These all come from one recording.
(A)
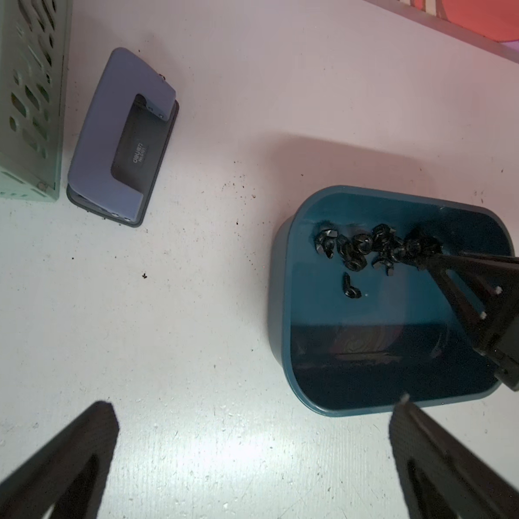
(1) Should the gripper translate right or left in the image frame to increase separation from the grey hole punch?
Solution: right
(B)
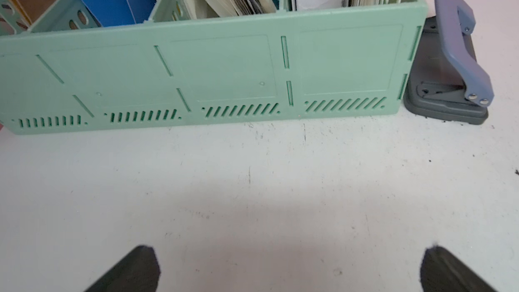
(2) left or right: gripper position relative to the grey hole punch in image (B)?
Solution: left
